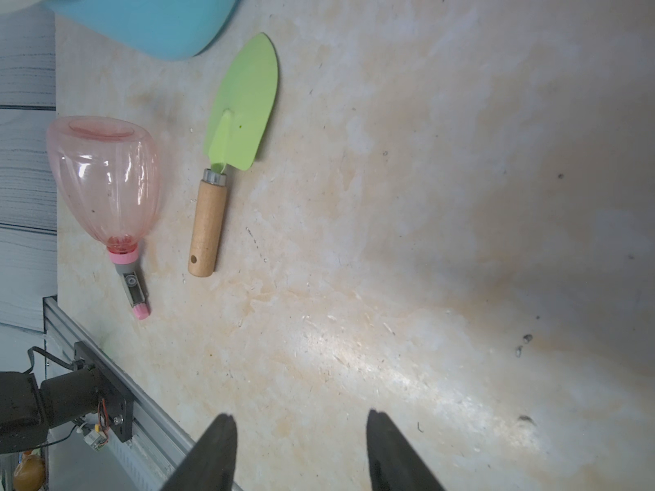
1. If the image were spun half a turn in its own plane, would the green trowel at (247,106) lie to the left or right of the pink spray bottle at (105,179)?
left
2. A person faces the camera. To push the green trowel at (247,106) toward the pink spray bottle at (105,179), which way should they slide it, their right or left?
right
